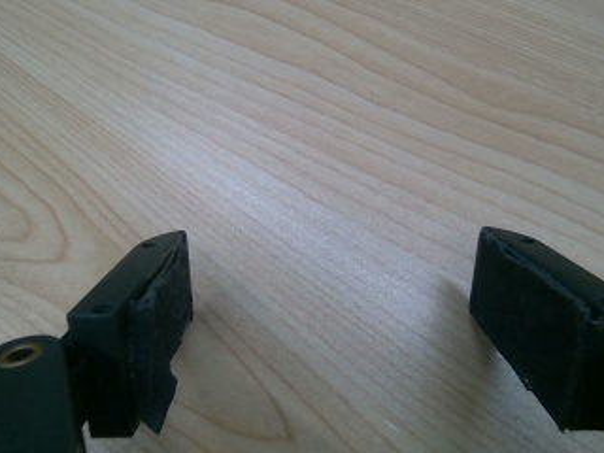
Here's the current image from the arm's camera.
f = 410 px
the spot at pixel (184, 191)-the spot at pixel (95, 65) closer to camera: The spot at pixel (184, 191).
depth at the spot at pixel (285, 208): 120 mm.
further back: the spot at pixel (199, 265) or the spot at pixel (561, 314): The spot at pixel (199, 265).
depth of the spot at pixel (57, 244): 114 mm.
the spot at pixel (414, 376) range from camera: 97 mm.
the spot at pixel (285, 208) → the spot at pixel (199, 265) length: 29 mm.
